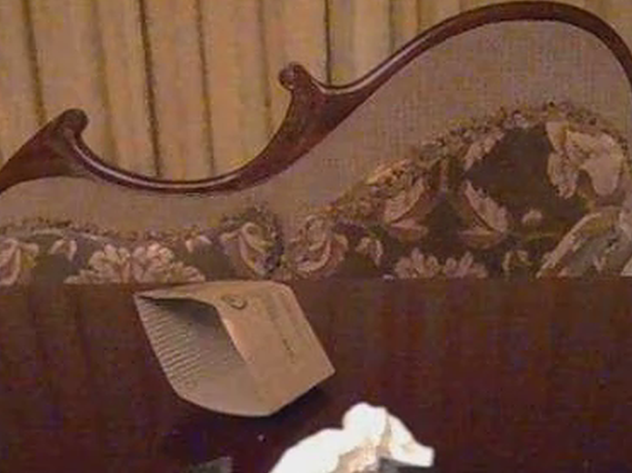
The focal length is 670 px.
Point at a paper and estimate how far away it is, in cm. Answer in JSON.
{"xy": [200, 332], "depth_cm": 35.6}
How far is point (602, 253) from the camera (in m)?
1.007
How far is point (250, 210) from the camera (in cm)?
151.5
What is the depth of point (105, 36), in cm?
207.4
